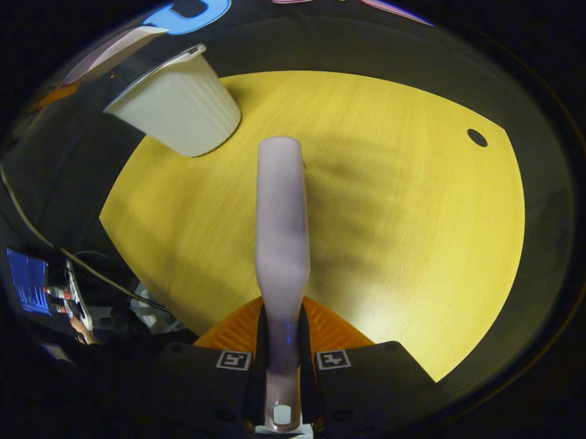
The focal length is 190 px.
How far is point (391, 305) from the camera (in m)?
0.146
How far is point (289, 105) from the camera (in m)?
0.241
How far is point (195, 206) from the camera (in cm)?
24.0
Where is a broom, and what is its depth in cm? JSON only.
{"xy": [282, 231], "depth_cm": 9.9}
